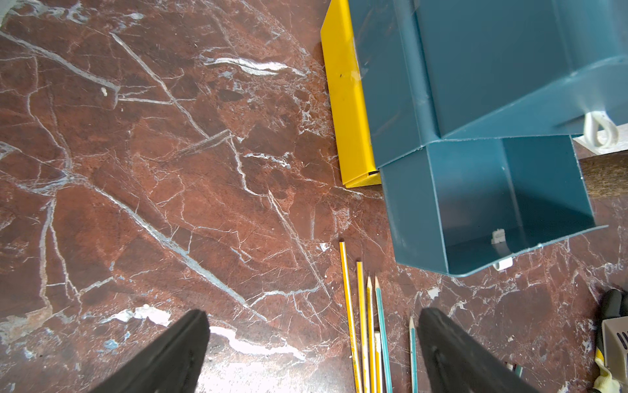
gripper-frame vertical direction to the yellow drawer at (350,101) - up
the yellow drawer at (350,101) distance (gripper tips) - 20.8 cm
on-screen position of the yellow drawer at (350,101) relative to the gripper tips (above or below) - above
